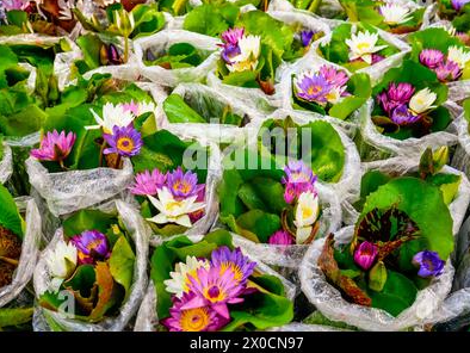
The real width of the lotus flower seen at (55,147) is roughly 0.1 m.
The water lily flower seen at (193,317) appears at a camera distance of 1.5 m.
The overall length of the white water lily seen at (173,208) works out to 0.1 m.
